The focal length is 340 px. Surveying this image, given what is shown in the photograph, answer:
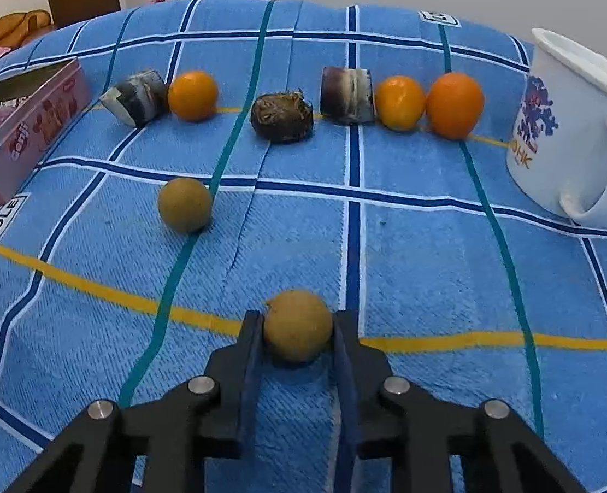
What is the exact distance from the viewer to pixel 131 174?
184 mm

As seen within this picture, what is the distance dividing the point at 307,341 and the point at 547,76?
18.4 centimetres

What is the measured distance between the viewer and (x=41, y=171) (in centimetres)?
19.1

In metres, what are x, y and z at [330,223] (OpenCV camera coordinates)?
(0.013, -0.011, 0.163)

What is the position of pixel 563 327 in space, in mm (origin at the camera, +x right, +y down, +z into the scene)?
(125, 40, 122)

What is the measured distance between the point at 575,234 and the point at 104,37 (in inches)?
17.85

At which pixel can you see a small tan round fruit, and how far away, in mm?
[298,339], 107 mm

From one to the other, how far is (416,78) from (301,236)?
0.553 ft

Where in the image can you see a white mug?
(581, 130)

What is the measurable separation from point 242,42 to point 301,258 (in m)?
0.21

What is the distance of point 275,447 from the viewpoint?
0.10m

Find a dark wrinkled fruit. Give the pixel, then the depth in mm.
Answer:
[281, 117], 191 mm

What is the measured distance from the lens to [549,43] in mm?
121

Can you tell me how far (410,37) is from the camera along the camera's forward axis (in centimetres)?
22.5

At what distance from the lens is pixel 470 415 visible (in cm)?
6.8

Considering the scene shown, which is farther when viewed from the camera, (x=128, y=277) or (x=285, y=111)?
(x=285, y=111)

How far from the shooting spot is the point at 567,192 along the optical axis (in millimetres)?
157

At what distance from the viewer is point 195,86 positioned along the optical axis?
20.3 centimetres

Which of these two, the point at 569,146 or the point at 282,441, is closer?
the point at 282,441

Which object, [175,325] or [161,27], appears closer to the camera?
[175,325]
